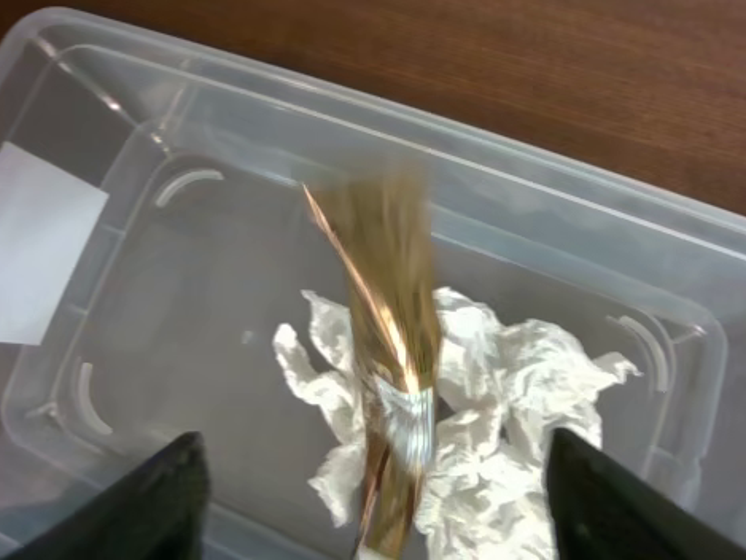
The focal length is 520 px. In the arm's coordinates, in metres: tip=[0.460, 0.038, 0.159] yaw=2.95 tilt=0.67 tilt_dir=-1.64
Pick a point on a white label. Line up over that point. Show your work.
White label: pixel (10, 260)
Going straight down, the gripper lands at: (410, 412)
Gap right in the picture ≈ -0.169 m
Gap up in the picture ≈ 0.065 m
Picture right, in the arm's axes = (cos(yaw), sin(yaw)) = (cos(2.95), sin(2.95)) = (-0.982, 0.190)
Picture up, in the arm's axes = (-sin(yaw), cos(yaw)) = (-0.190, -0.982)
Move = gap right × picture right + gap up × picture up = -0.169 × (-0.982, 0.190) + 0.065 × (-0.190, -0.982) = (0.154, -0.096) m
Target = tip + move = (0.460, 0.038) + (0.154, -0.096) = (0.614, -0.058) m
Distance to move = √(0.154² + (-0.096)²) = 0.181 m
Lined up to begin with (within 0.02 m)? 0.181 ≥ 0.02, so no
